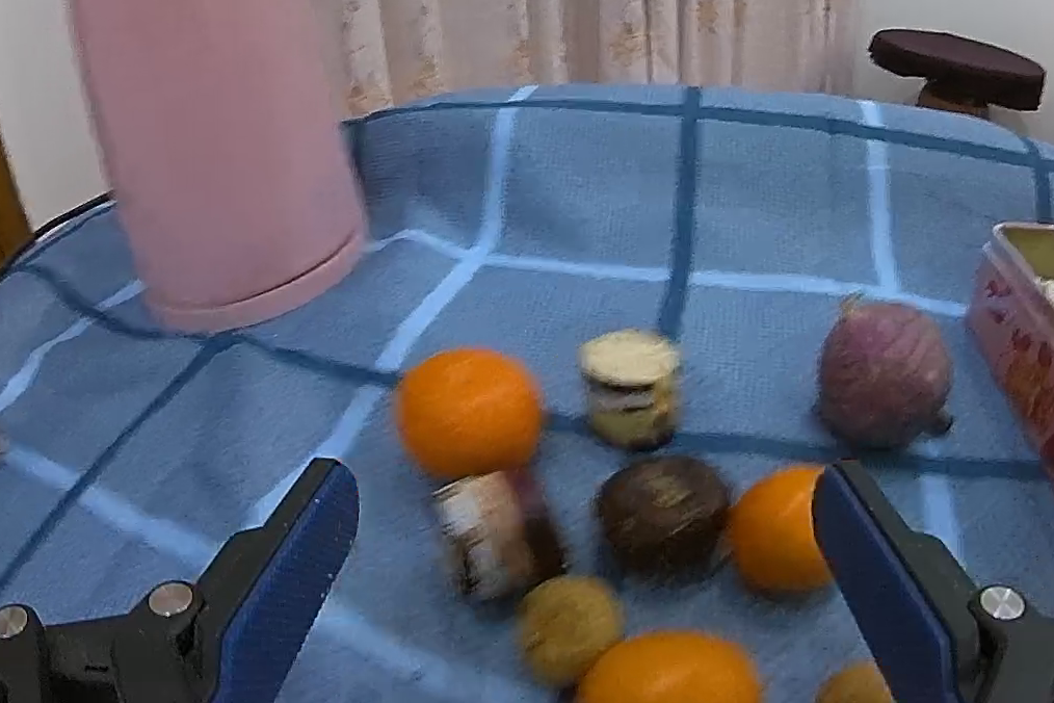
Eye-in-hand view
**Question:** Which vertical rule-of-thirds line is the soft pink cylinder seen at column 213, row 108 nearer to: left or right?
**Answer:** left

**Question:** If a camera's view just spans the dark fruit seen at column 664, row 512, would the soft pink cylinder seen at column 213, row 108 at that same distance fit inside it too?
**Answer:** no

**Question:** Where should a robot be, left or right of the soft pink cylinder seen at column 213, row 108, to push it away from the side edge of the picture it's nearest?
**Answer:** left

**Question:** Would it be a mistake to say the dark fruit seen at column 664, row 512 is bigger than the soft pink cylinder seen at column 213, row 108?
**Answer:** yes

